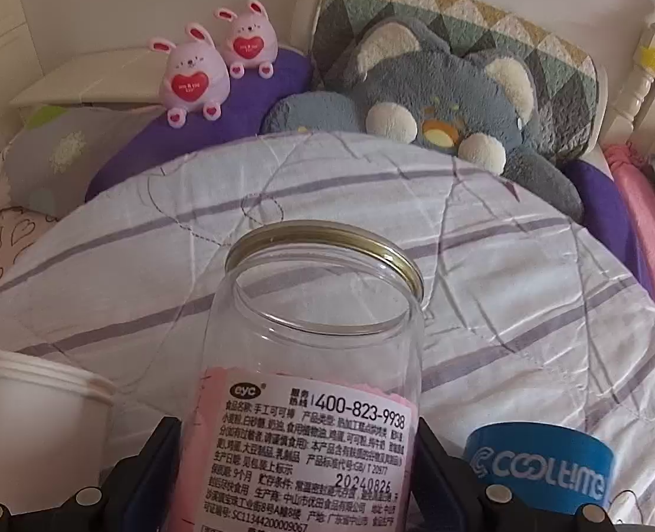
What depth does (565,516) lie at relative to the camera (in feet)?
0.194

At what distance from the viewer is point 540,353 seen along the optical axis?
0.554 ft

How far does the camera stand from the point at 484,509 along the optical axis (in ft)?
0.206

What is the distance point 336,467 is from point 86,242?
0.191 m

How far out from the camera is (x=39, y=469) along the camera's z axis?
68 mm

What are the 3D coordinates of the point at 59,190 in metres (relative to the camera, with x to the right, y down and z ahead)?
(-0.638, -0.219, 0.706)

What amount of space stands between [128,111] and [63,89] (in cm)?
45.7

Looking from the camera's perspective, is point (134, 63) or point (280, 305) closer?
point (280, 305)

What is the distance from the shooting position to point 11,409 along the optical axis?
66 millimetres

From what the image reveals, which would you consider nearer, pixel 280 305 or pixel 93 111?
pixel 280 305

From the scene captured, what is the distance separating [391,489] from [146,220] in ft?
0.618

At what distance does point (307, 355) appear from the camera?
79 millimetres

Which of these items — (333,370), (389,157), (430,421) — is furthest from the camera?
(389,157)

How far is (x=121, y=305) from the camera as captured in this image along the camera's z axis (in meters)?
0.157

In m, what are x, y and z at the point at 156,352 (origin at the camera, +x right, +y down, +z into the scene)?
(-0.075, 0.037, 0.145)

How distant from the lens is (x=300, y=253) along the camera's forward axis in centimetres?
9.8

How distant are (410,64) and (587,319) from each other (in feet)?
1.978

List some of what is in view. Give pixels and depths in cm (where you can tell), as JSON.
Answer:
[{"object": "quilt", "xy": [503, 292], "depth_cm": 18.9}, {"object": "clear jar", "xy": [297, 457]}]
